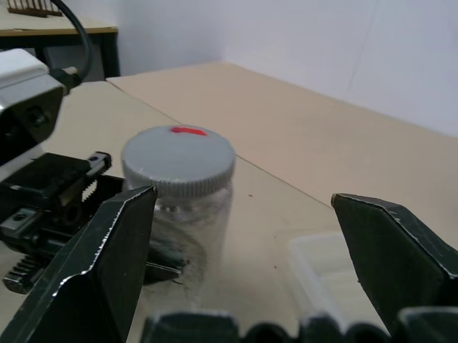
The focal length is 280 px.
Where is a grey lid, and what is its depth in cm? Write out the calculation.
Location: (188, 162)
Endpoints: (122, 161), (234, 161)
Size in pixels = 234 - 122 = 112 px
Real size ≈ 4.9 cm
Distance from the camera = focal length * real size / size in pixels = 280 * 4.9 / 112 = 12.2 cm
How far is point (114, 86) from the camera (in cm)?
64.1
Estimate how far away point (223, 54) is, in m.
0.856
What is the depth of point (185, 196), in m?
0.112
